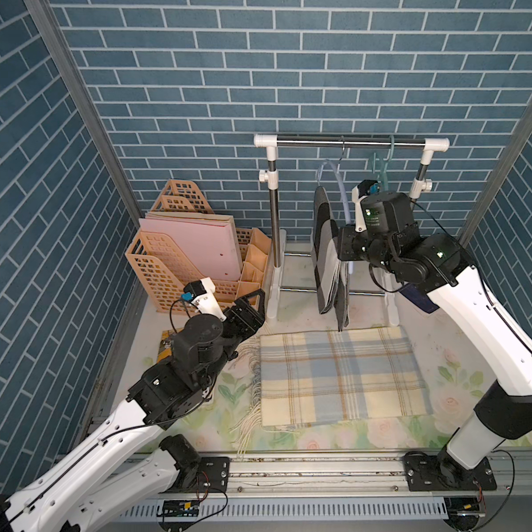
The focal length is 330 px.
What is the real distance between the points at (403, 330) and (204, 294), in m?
0.64
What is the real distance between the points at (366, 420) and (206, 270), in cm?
60.6
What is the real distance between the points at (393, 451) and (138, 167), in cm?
109.2
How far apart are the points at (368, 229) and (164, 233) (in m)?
0.58
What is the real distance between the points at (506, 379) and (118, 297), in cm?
106.2
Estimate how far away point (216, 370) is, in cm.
53.5
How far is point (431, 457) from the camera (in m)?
0.77
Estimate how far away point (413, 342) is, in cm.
97.0
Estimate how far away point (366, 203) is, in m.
0.50
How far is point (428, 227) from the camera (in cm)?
122.4
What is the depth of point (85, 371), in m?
0.88
